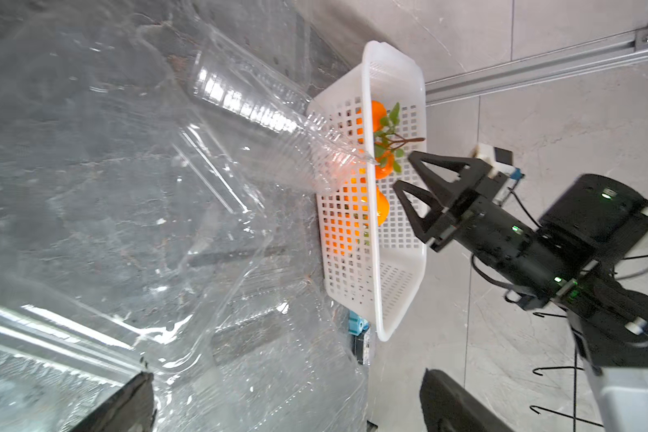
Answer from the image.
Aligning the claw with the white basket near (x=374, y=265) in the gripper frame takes 4.0 inches to the right and 3.6 inches down.
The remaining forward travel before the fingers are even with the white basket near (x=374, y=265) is 8.5 inches.
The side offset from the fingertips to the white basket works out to 4.0 inches to the right.
